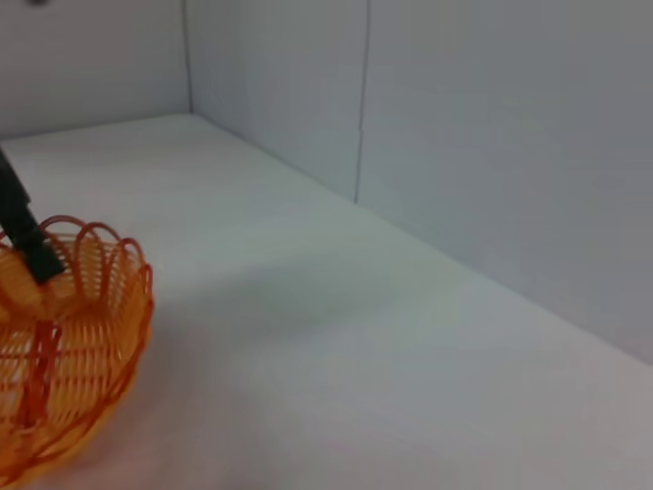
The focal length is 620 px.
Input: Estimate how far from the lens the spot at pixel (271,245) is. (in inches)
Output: About 22.0 in.
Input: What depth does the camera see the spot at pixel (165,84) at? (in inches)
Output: Its depth is about 34.6 in.
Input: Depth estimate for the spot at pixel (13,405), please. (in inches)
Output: Approximately 14.3 in.
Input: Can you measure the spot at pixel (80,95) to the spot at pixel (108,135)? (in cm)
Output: About 6.5 cm apart.
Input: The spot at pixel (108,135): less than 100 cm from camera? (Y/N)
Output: Y
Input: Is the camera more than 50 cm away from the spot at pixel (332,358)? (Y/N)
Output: N
